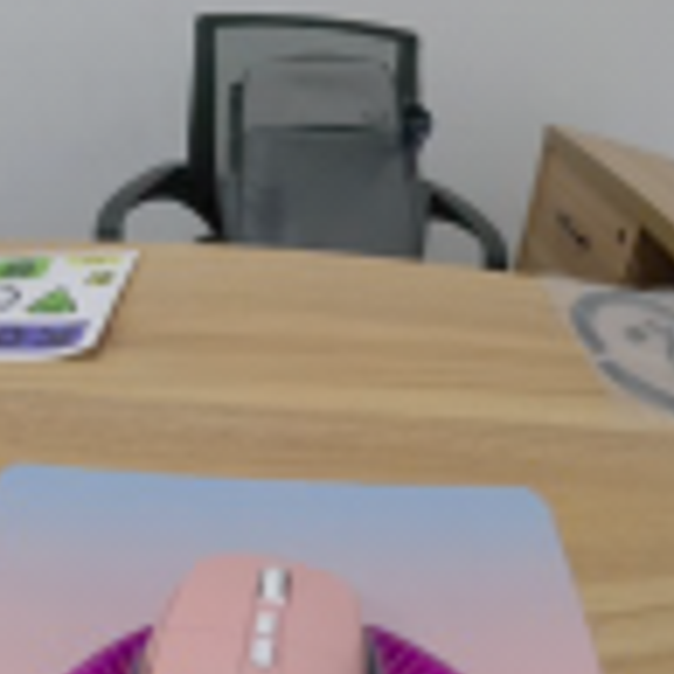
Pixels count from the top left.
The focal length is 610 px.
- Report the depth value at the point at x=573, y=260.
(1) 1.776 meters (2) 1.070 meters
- (2)
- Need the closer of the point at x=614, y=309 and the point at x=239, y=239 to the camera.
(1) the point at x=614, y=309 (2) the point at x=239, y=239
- (1)
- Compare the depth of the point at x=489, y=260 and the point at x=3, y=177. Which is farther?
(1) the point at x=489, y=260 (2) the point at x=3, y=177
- (2)
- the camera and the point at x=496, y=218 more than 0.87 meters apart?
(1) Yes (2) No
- (1)
